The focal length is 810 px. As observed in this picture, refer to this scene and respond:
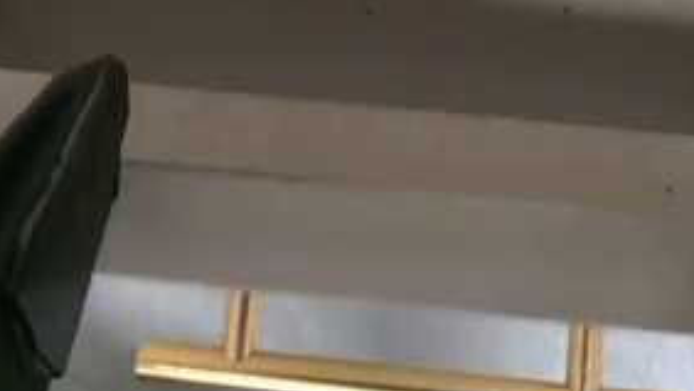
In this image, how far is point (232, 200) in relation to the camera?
13.4 centimetres

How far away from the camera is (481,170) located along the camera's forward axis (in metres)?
0.135

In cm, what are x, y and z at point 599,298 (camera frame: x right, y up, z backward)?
(4.2, -1.7, -13.3)

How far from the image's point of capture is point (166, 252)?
13.6 centimetres

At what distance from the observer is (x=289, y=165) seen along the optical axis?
134 mm

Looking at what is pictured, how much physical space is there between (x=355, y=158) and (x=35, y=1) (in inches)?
8.60

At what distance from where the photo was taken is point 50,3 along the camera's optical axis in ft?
0.998

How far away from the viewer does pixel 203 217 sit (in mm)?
134

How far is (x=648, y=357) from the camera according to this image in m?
0.612

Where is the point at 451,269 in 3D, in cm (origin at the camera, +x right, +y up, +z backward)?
(1.8, -1.2, -13.5)

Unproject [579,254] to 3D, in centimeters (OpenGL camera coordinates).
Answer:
(3.8, -0.9, -13.2)

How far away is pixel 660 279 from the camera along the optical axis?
0.131m

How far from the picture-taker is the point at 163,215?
134 mm

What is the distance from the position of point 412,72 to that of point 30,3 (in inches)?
5.85
